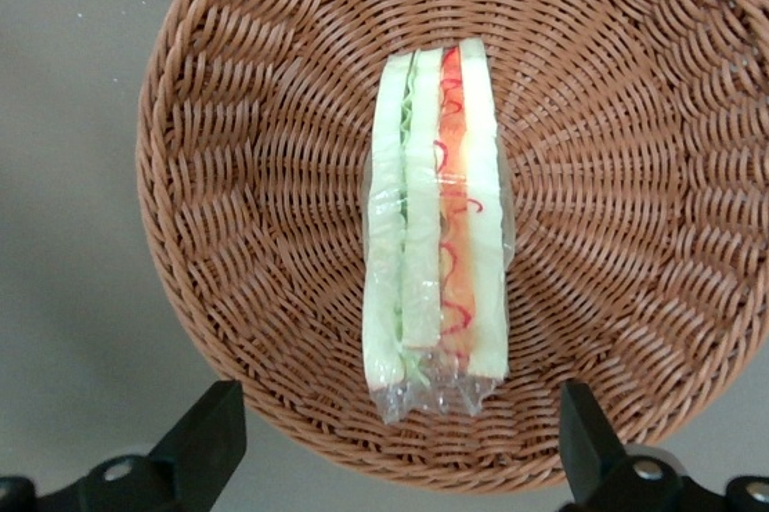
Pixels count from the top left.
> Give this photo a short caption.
Wrapped sandwich in a wicker basket
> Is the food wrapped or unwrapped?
Wrapped in clear plastic
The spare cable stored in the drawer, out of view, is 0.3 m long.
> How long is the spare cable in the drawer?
The spare cable is 0.3 m long.
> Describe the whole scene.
A layered sandwich in clear plastic lies in a round, brown wicker basket on a plain grey surface. Its white bread has green and orange-red fillings between the slices. Two black gripper fingers reach in from the bottom corners.
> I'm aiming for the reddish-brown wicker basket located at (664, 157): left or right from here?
Right
